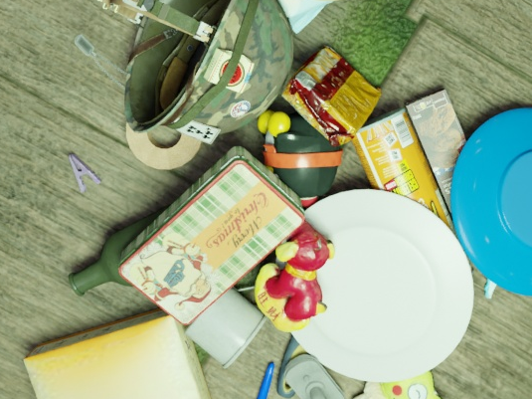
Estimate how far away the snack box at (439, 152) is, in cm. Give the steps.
Edges: (408, 103), (449, 202)
Actual span across the view ~ 13.0 cm
Span in the image = sqrt((449 - 408)**2 + (202 - 103)**2) = 107 px
Focal length ~ 910 px
Distance from the camera = focal length * actual span / span in the image = 910 * 13.0 / 107 = 110.6 cm
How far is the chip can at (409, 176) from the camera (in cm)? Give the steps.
Edges: (398, 109), (449, 229)
Actual span across the view ~ 15.7 cm
Span in the image = sqrt((449 - 398)**2 + (229 - 109)**2) = 130 px
Distance from the camera = focal length * actual span / span in the image = 910 * 15.7 / 130 = 109.9 cm
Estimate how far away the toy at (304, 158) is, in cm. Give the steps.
Edges: (259, 115), (330, 188)
Actual span across the view ~ 12.1 cm
Span in the image = sqrt((330 - 259)**2 + (188 - 115)**2) = 102 px
Distance from the camera = focal length * actual span / span in the image = 910 * 12.1 / 102 = 108.0 cm
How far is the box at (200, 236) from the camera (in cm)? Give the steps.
Edges: (146, 296), (276, 176)
Actual span across the view ~ 20.2 cm
Span in the image = sqrt((276 - 146)**2 + (296 - 176)**2) = 177 px
Distance from the camera = focal length * actual span / span in the image = 910 * 20.2 / 177 = 103.9 cm
